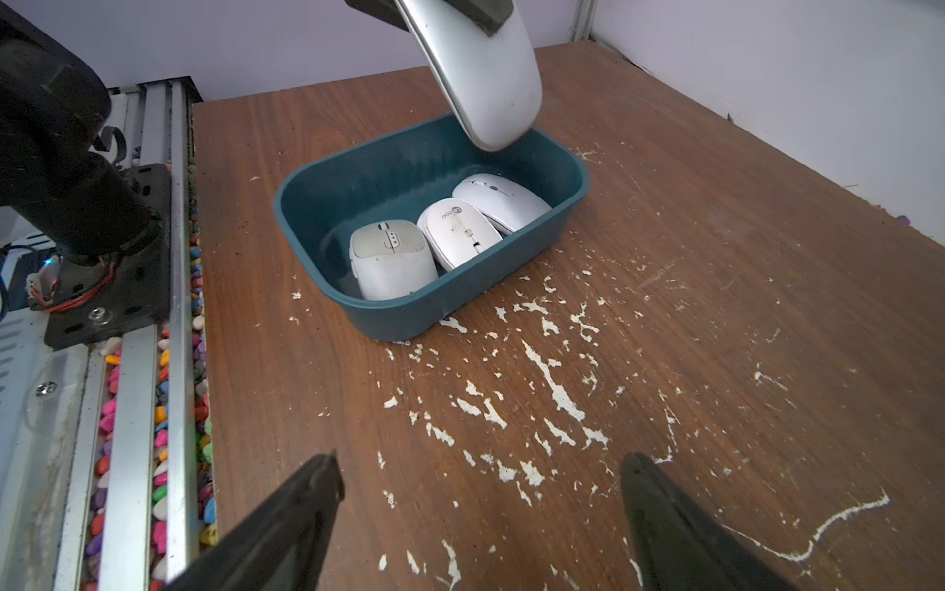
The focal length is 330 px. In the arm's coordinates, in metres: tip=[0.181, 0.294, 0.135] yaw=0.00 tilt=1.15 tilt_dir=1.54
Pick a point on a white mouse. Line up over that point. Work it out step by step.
White mouse: at (392, 259)
Where the gripper would land: (459, 530)
Offset right in the picture ≈ -0.056 m
Offset up in the picture ≈ 0.153 m
Picture right, in the arm's axes = (cos(yaw), sin(yaw)) = (cos(0.00), sin(0.00)) = (1.000, 0.000)
Picture up, in the arm's axes = (-sin(yaw), cos(yaw)) = (0.000, 1.000)
Move = offset right × picture right + offset up × picture up = -0.056 × (1.000, 0.000) + 0.153 × (0.000, 1.000) = (-0.056, 0.153) m
New position = tip + move = (0.181, 0.294) + (-0.056, 0.153) = (0.125, 0.447) m
Distance to move = √((-0.056)² + 0.153²) = 0.163 m
Lined up to begin with (within 0.02 m)? 0.163 ≥ 0.02, so no
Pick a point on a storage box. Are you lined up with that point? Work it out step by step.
Storage box: at (379, 181)
Where the gripper would land: (459, 530)
Offset right in the picture ≈ -0.085 m
Offset up in the picture ≈ 0.253 m
Picture right, in the arm's axes = (cos(yaw), sin(yaw)) = (cos(0.00), sin(0.00)) = (1.000, 0.000)
Picture up, in the arm's axes = (-sin(yaw), cos(yaw)) = (0.000, 1.000)
Move = offset right × picture right + offset up × picture up = -0.085 × (1.000, 0.000) + 0.253 × (0.000, 1.000) = (-0.085, 0.253) m
New position = tip + move = (0.181, 0.294) + (-0.085, 0.253) = (0.096, 0.547) m
Distance to move = √((-0.085)² + 0.253²) = 0.267 m
Lined up (within 0.02 m)? 0.267 ≥ 0.02, so no
